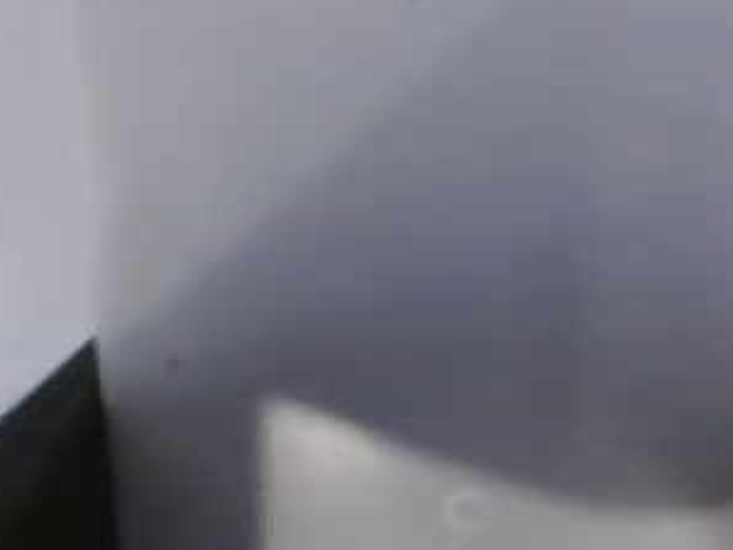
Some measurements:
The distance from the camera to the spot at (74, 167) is 27.9 cm.
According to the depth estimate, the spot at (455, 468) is 10.4 cm from the camera.
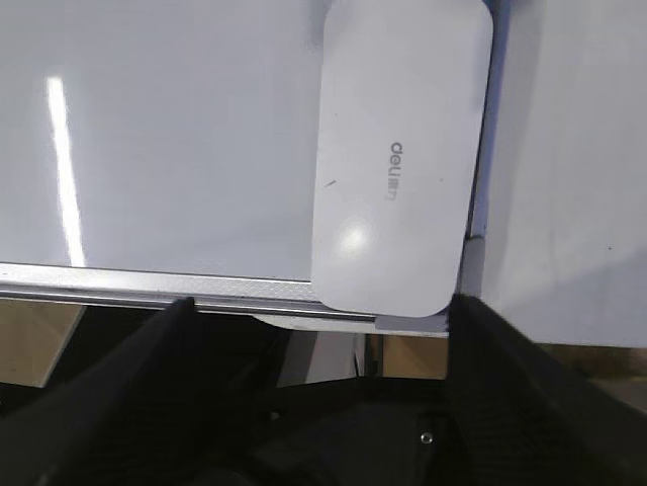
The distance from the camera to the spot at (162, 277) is 25.5 cm.
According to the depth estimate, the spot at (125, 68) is 23.2 cm from the camera.
